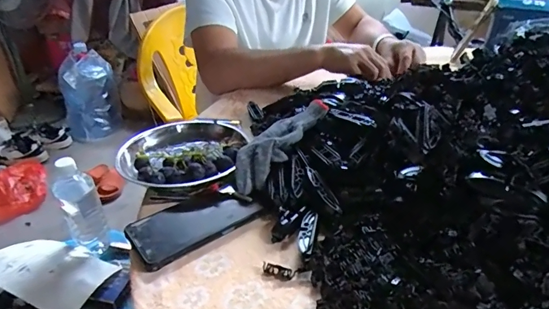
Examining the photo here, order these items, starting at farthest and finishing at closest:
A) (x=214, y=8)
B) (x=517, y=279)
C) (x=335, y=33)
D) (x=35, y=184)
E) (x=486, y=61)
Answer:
(x=35, y=184), (x=335, y=33), (x=214, y=8), (x=486, y=61), (x=517, y=279)

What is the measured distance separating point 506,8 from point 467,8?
1.147 m

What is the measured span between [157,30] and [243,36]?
624mm

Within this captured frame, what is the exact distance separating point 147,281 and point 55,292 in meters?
0.379

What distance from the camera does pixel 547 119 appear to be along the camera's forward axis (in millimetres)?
418

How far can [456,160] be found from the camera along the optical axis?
437mm

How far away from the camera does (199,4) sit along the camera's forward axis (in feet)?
3.021

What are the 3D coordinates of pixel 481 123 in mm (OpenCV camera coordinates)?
(232, -35, 455)

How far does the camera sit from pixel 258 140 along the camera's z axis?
1.814ft

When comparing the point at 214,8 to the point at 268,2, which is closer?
the point at 214,8

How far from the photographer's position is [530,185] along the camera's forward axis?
1.311ft

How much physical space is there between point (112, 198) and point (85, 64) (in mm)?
903

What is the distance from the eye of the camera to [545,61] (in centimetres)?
46.2

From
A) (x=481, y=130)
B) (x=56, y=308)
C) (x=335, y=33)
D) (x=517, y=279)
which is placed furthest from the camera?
(x=335, y=33)

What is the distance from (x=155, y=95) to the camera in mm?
1431

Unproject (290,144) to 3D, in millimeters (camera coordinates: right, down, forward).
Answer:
(22, -13, 561)

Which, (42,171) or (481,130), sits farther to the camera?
(42,171)

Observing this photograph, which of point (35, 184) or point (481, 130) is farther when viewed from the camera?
point (35, 184)

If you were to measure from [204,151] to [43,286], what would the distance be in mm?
399

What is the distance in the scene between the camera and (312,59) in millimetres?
800

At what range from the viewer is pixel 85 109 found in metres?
2.307

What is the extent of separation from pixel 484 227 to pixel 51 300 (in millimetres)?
668

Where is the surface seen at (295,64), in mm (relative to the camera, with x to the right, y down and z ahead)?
(43, -183, 821)
